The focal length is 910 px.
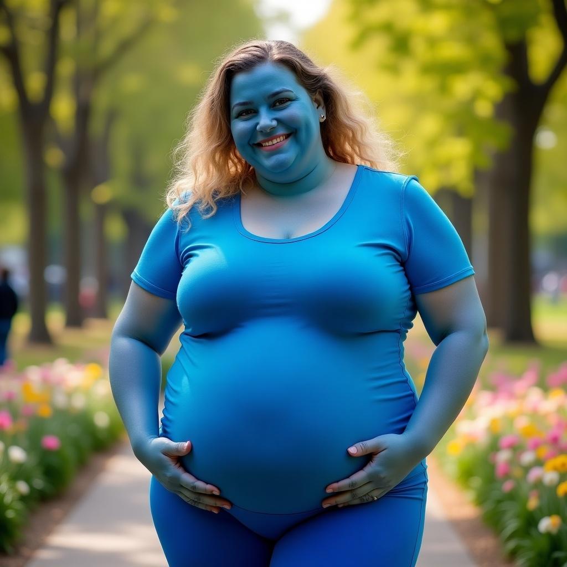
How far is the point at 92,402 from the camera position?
8734 millimetres

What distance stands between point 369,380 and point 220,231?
535mm

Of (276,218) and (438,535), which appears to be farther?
(438,535)

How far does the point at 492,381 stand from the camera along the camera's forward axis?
26.8 ft

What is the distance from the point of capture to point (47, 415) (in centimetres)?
720

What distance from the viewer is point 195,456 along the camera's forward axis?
2250mm

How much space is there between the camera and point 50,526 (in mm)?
6012

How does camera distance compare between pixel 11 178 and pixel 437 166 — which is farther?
pixel 11 178

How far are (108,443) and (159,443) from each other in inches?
264

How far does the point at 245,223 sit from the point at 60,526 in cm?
427

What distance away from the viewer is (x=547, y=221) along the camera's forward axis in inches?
1667

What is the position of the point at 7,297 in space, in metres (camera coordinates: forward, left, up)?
(13.35, 4.04, -0.21)

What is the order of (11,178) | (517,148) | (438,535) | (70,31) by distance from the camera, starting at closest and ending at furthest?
(438,535)
(517,148)
(70,31)
(11,178)

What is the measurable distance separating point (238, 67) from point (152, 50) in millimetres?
21354

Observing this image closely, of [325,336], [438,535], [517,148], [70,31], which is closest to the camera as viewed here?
[325,336]

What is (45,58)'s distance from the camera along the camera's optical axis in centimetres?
1770

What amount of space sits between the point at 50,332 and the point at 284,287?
17.5m

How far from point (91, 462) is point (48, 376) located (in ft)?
3.15

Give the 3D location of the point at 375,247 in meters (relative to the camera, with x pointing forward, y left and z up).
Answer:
(2.18, -0.22, 0.09)

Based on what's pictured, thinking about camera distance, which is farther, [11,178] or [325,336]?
[11,178]

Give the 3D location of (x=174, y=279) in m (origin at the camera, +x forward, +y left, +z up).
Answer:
(2.40, 0.29, 0.01)

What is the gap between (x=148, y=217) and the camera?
30234 millimetres

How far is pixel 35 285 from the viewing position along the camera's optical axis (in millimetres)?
17141
